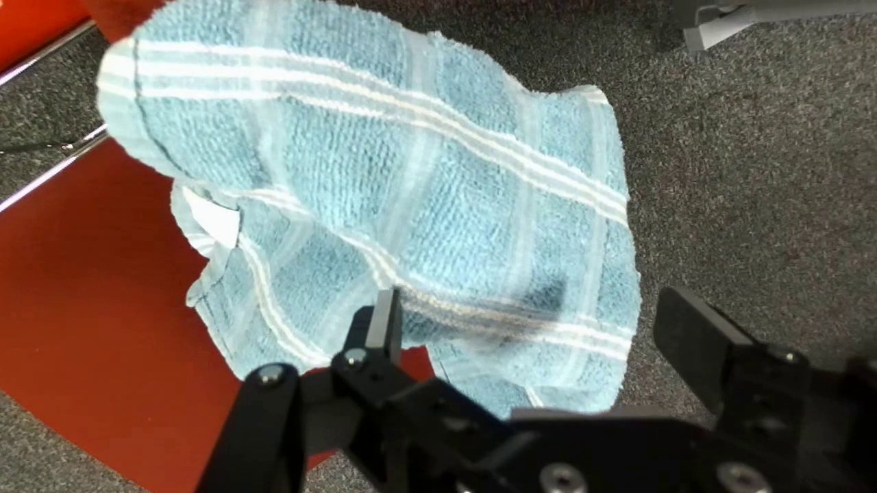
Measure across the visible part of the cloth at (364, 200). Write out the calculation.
True span ≈ 19.4 cm
Edge pixels: (157, 171), (632, 239)
Span in the image = √((632 − 157)² + (239 − 171)²) = 480 px
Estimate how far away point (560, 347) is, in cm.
18.6
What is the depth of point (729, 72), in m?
0.973
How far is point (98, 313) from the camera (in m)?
0.483
